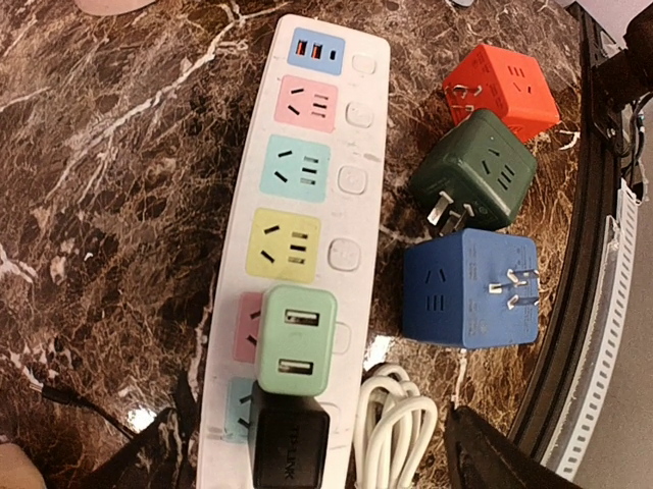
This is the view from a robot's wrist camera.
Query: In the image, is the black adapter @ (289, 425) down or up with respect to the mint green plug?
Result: Down.
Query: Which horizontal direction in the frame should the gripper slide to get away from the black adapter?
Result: Right.
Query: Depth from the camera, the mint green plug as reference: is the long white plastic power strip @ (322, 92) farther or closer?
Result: Farther.
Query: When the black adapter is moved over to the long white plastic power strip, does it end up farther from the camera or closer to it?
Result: Farther.
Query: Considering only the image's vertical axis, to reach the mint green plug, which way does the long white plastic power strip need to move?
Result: Down.
